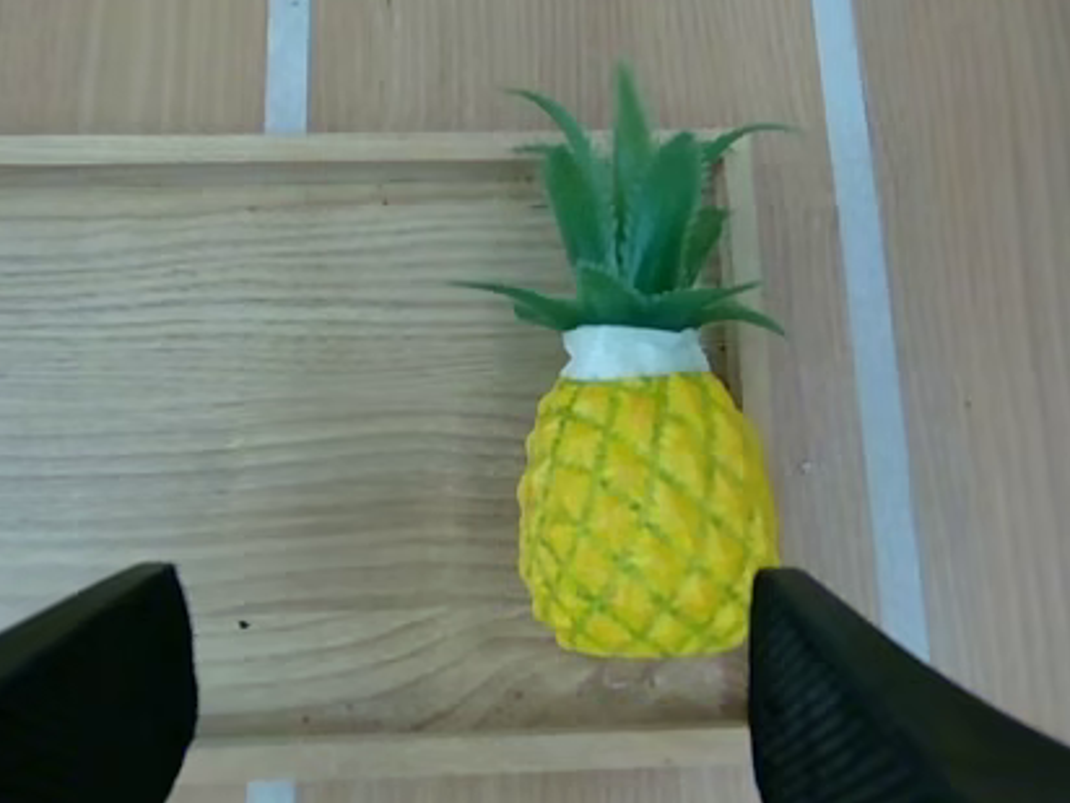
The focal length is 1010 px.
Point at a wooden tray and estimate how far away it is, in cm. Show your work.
Location: (48, 362)
Opposite edges: (243, 140), (246, 779)
Size in pixels = sqrt((246 - 243)^2 + (779 - 140)^2) = 639 px
Physical size: about 15.8 cm
Depth = focal length * physical size / size in pixels = 1010 * 15.8 / 639 = 25.0 cm
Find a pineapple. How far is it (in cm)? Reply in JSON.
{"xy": [647, 526], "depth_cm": 20.4}
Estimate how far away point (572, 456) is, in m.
0.212
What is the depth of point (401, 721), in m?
0.247
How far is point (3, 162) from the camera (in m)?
0.260
